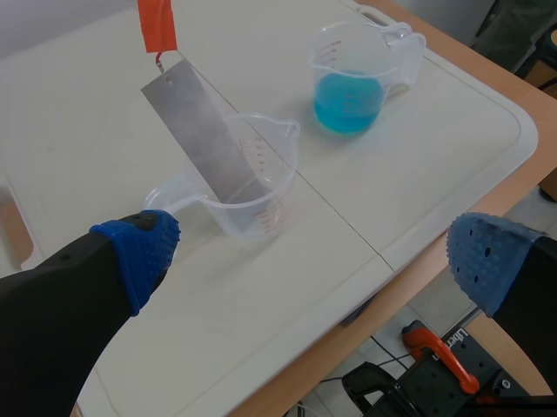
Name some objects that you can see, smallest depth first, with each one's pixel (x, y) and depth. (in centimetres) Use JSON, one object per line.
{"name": "metal plate", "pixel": [177, 95], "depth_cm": 26.3}
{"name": "blue liquid", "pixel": [343, 103], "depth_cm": 35.4}
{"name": "white plastic cutting board", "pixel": [81, 143], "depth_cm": 39.3}
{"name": "clear plastic measuring cup", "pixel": [355, 65], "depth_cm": 39.9}
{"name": "orange clamp handle", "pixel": [417, 340], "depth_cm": 49.0}

